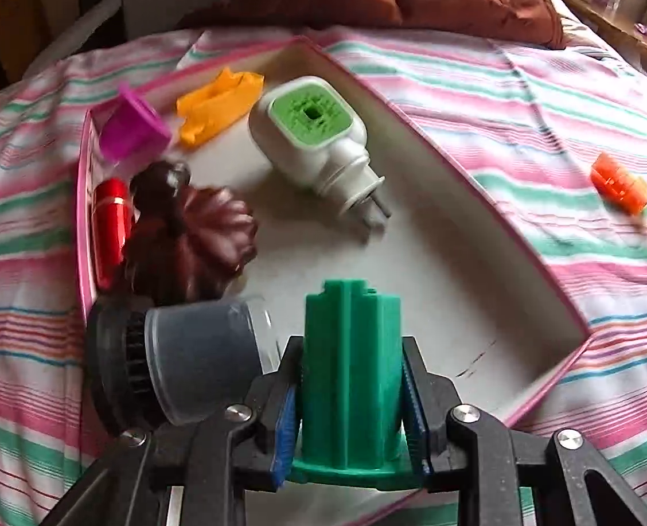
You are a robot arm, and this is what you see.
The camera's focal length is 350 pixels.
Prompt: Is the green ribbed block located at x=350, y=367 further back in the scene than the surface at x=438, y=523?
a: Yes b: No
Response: b

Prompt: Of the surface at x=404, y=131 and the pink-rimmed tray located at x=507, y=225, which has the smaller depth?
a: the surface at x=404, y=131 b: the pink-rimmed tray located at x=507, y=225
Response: b

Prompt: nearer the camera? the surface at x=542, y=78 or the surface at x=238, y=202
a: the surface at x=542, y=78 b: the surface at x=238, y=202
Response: b

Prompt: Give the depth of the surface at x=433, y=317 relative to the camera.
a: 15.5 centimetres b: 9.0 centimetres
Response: a

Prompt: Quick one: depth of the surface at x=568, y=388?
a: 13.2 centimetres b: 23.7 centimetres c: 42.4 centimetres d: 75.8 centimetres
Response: a

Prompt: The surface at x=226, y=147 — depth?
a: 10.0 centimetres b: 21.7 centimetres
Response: b

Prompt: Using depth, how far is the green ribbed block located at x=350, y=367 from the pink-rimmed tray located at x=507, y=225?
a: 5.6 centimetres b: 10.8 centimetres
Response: b

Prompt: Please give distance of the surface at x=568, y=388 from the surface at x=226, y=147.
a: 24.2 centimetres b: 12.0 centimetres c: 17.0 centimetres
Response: a

